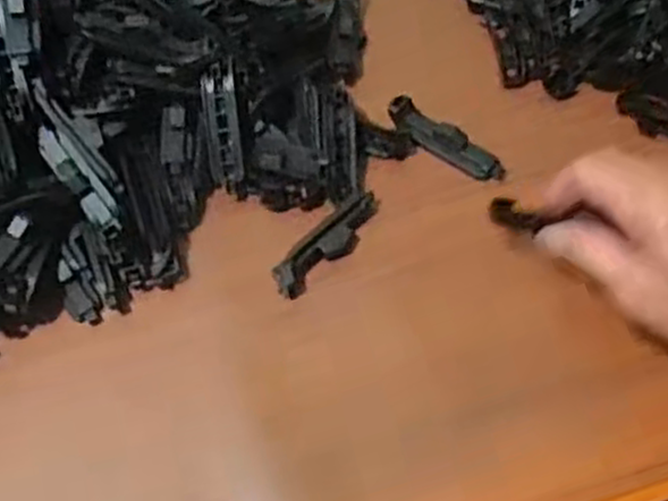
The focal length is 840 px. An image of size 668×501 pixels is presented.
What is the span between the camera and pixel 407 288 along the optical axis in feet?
1.472

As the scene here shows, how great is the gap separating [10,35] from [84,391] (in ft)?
0.612

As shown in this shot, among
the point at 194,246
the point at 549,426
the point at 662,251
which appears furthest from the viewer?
the point at 194,246

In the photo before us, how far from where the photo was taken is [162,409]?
42.5 centimetres

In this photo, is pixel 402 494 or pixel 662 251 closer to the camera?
pixel 662 251

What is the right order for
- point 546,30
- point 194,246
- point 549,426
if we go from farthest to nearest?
point 546,30, point 194,246, point 549,426

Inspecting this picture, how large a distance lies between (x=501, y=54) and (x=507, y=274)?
0.162 m

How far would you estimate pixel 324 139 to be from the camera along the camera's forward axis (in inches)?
18.78

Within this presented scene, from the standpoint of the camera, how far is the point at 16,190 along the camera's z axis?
0.428 m

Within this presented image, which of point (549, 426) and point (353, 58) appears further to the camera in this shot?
point (353, 58)

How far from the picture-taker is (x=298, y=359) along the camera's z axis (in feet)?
1.458

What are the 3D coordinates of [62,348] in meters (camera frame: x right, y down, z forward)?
(-0.144, 0.052, 0.438)

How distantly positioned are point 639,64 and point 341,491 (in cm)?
29.8

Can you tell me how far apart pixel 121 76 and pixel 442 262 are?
0.201m

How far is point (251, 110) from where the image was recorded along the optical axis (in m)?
0.474

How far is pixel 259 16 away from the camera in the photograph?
50.7 cm

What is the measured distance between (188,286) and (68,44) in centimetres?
14.5

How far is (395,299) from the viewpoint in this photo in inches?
17.66

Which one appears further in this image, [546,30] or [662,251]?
[546,30]

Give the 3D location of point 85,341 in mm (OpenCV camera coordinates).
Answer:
(-132, 49, 440)

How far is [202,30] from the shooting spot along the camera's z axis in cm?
48.3

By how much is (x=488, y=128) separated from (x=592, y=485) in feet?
0.685

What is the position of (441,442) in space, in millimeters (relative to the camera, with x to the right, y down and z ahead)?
(54, 97, 426)
